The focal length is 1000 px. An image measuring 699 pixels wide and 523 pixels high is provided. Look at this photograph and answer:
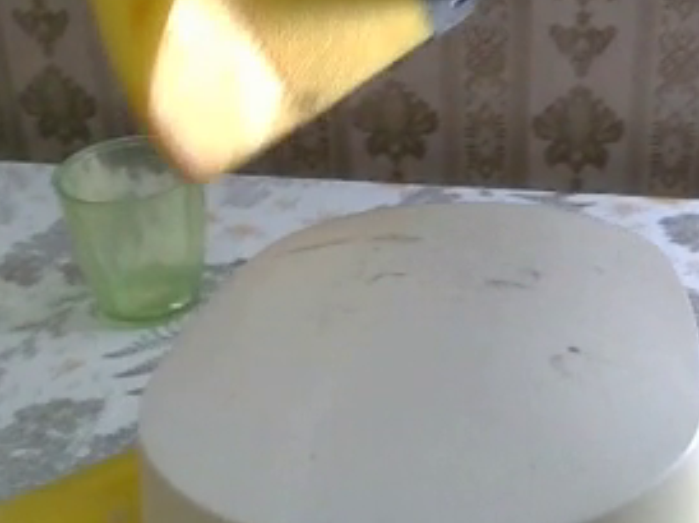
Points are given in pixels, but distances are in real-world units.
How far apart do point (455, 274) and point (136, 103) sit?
0.149ft

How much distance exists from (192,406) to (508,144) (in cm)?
70.3

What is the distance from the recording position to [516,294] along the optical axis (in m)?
0.08

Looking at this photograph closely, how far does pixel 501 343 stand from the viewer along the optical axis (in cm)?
7.1

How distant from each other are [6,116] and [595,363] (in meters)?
0.85

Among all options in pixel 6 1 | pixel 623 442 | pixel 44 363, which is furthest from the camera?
pixel 6 1

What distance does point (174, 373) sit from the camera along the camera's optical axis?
2.87 inches

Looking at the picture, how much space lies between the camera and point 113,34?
11.4cm

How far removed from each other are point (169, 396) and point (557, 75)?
67.8cm

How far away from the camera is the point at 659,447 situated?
60 millimetres

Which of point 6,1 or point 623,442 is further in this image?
point 6,1

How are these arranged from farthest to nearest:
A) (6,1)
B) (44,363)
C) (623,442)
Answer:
(6,1), (44,363), (623,442)

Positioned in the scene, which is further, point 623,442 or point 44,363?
point 44,363

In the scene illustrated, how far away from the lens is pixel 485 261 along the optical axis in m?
0.08

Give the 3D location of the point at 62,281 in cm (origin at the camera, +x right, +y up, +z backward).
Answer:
(-18.0, -1.1, -64.8)

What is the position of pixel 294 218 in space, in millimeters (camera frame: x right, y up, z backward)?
(-37, 31, -696)

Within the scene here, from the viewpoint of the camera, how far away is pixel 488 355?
2.74 inches

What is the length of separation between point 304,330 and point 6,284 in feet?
2.01

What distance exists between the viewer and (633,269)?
0.274ft

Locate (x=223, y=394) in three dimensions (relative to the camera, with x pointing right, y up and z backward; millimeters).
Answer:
(-8, -9, -69)

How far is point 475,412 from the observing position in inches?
2.50

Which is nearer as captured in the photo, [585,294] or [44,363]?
[585,294]
